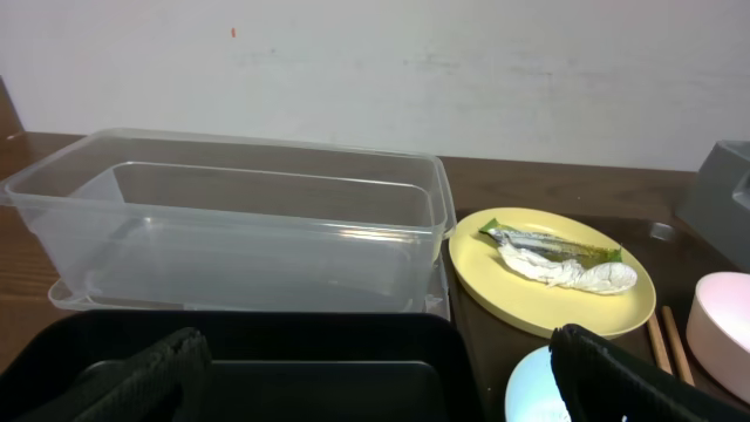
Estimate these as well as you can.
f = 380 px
> Is the plate at (534,306) still farther away than 4 inches along the line the tool tip is pointing? Answer in JSON.
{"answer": true}
> Would a 3.2 inches advance of the TCP along its approach vector fall short of the pink-white bowl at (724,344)? Answer in JSON.
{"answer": true}
> If the gripper were to line up with the pink-white bowl, would it shift left or right? Answer in JSON.
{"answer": "right"}
> How far left or right of the fingertips is the plate at (534,306) in inches? Answer in JSON. Positive means right.
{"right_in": 5.4}
